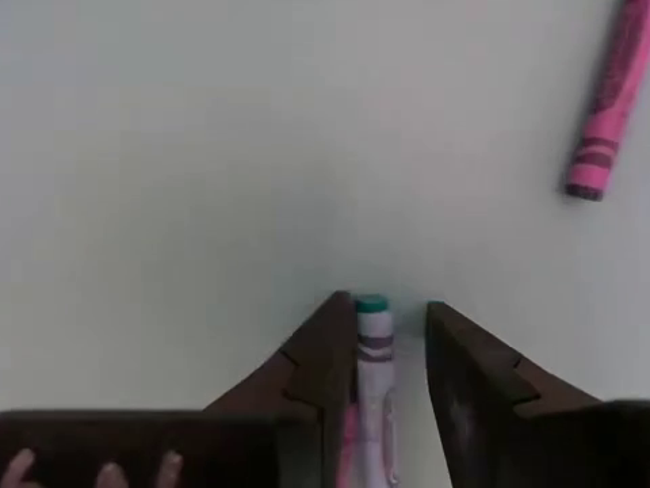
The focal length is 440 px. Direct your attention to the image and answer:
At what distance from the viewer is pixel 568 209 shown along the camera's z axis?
111 millimetres

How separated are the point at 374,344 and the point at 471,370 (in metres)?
0.035

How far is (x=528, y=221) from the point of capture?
11.0cm

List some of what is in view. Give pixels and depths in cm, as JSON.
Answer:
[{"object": "loose pink-purple crayon", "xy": [614, 99], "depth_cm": 9.6}]

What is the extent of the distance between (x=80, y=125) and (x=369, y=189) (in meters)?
0.068

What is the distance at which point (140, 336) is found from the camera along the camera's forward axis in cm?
11.0

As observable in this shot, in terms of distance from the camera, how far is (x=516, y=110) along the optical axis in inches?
4.18

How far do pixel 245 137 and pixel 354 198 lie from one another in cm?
2.9

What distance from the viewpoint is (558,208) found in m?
0.110

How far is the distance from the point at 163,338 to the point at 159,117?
0.053 metres

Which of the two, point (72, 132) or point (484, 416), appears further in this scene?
point (72, 132)

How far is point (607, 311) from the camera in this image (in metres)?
0.115

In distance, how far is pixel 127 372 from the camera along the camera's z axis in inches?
4.37

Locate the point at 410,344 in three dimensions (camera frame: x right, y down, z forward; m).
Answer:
(0.022, 0.026, 0.113)

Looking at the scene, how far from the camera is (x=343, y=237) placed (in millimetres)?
109

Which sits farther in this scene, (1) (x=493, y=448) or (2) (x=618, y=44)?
(2) (x=618, y=44)

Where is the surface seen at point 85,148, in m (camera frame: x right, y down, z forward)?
(-0.055, -0.022, 0.103)
